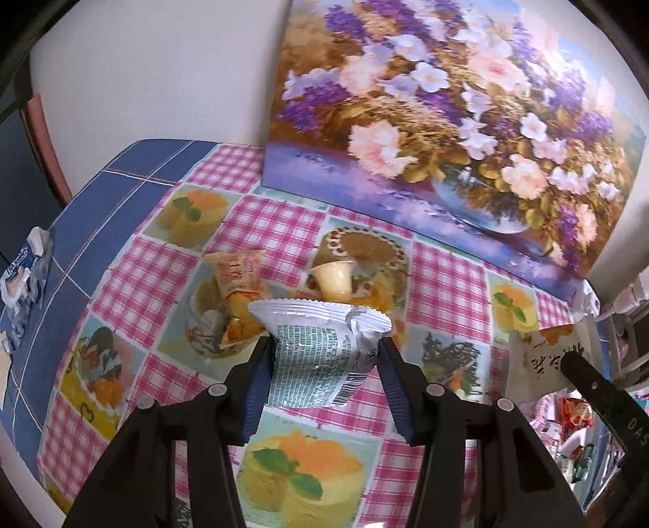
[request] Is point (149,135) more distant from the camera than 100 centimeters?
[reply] no
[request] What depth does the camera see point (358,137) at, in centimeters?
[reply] It's 26.8 centimeters away.
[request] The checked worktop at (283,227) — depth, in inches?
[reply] I'd say 12.0 inches.
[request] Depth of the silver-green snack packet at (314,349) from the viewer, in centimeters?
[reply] 10.2 centimeters from the camera.
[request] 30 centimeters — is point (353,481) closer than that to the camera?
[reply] yes
